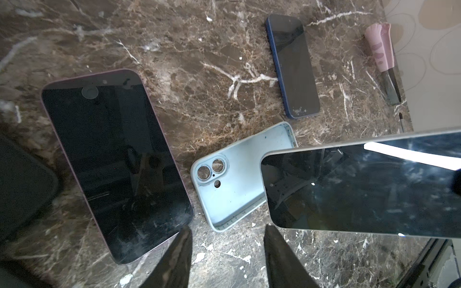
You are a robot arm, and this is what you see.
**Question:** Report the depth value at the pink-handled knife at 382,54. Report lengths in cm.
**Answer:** 35.7 cm

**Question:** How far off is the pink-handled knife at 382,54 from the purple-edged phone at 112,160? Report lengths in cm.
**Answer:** 52.9 cm

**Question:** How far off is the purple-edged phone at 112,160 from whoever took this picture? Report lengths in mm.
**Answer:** 134 mm

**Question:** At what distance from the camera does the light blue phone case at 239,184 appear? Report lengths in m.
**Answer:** 0.189 m

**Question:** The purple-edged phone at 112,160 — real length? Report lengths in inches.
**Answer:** 5.7 in

